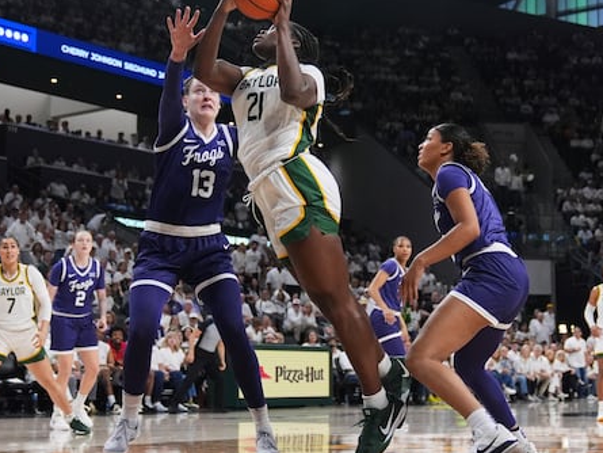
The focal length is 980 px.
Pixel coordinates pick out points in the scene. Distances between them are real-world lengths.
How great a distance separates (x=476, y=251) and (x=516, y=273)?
232mm

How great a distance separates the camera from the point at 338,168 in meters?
30.4

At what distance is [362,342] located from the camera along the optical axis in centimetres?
469

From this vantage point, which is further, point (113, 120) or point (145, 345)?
point (113, 120)

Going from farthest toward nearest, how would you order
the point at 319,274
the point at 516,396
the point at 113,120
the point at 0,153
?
1. the point at 113,120
2. the point at 0,153
3. the point at 516,396
4. the point at 319,274

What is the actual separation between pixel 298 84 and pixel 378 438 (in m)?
1.71

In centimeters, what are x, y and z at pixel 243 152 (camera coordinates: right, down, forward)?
(-30, -38, 499)

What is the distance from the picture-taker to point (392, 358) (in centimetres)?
509

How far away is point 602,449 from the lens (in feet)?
21.3

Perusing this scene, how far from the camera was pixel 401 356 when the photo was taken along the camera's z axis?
9552mm

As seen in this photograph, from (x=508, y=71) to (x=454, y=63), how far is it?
1.83m

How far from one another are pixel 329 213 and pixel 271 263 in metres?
16.8

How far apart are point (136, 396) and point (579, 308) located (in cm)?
2191

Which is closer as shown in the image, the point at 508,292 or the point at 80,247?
the point at 508,292

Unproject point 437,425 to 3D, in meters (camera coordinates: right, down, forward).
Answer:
(1.40, 2.05, 10.18)

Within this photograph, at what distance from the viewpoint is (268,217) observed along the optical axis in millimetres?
4834

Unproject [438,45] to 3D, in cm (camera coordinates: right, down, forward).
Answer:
(455, -602, 3264)

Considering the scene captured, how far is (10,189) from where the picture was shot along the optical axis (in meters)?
22.5

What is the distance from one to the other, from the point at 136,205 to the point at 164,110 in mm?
19157

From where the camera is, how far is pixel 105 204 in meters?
23.8

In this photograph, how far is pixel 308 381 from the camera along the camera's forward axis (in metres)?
15.9

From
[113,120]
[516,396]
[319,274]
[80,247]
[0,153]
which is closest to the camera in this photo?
[319,274]
